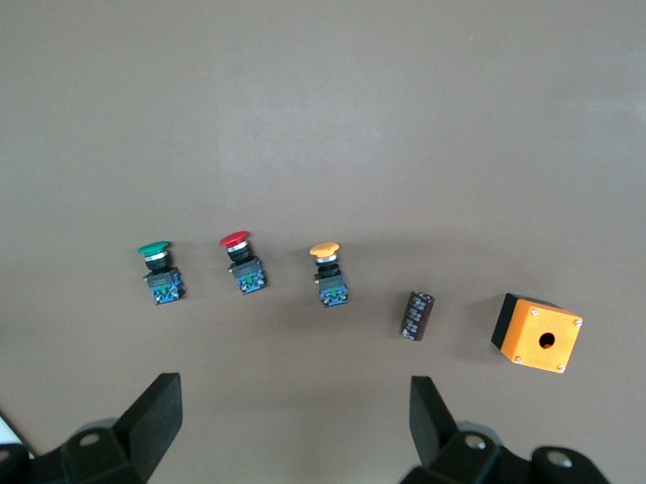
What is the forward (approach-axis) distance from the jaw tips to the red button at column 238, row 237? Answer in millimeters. 340 millimeters
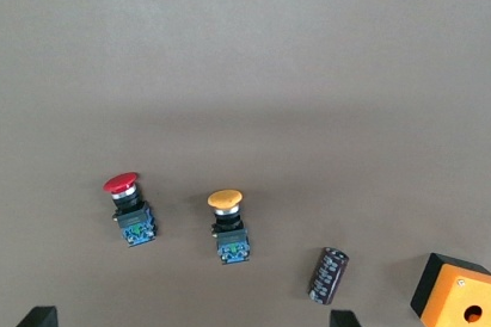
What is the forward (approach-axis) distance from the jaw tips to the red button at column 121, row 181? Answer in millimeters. 351 millimeters
